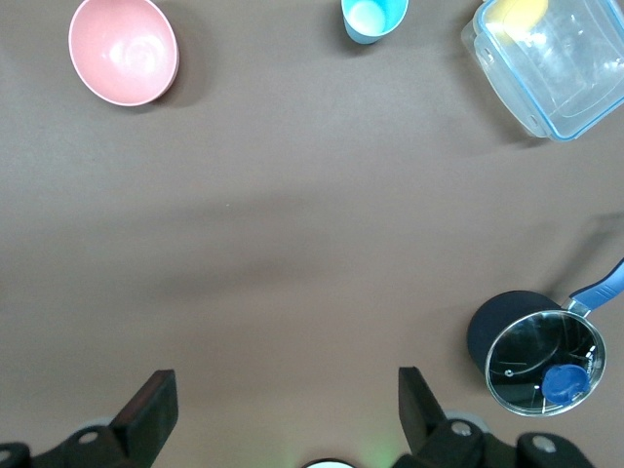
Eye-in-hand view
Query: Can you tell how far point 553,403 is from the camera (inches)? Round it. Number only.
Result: 21
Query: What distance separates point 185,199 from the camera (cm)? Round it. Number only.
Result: 57
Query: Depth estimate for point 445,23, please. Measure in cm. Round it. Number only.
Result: 51
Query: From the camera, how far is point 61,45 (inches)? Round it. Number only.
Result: 21
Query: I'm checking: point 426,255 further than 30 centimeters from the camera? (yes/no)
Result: Yes
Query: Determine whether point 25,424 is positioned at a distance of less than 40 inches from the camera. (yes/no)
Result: Yes
